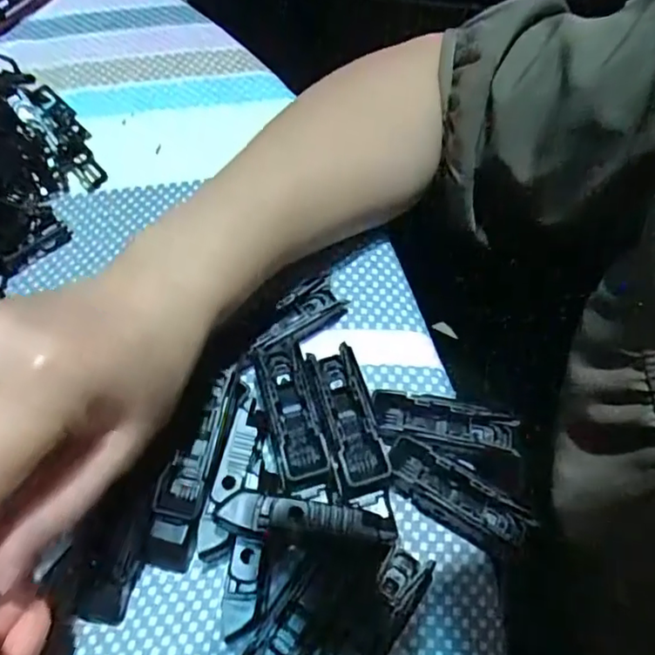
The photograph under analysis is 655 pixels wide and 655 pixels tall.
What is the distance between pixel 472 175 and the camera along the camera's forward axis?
0.928 feet

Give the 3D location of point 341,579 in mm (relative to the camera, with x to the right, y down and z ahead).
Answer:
(5, 101, 231)

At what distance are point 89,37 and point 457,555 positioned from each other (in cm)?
39.9

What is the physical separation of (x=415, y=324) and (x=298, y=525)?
0.12 m

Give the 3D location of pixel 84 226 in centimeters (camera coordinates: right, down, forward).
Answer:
(-13.6, -5.6, 32.3)

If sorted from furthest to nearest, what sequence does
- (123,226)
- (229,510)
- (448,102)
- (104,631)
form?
(123,226)
(448,102)
(104,631)
(229,510)

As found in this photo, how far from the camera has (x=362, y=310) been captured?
0.29 metres

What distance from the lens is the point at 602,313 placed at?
0.26 metres

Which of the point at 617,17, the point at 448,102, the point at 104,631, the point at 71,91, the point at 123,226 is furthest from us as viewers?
the point at 71,91

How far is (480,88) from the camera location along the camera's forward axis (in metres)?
0.27

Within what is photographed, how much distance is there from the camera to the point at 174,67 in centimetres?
37.9

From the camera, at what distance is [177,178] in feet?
1.10

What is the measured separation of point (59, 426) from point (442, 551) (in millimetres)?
158

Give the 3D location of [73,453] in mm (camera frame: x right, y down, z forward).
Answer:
(-82, 41, 186)

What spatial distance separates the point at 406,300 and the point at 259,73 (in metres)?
0.19

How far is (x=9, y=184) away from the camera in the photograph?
31.5cm

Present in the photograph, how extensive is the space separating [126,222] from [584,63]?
24.1 cm

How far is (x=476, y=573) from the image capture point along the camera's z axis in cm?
23.5

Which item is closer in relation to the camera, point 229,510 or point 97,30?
point 229,510

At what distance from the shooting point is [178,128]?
1.175 ft

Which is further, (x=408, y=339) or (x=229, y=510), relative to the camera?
(x=408, y=339)

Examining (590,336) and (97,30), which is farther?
(97,30)

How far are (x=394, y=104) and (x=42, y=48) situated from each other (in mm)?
256
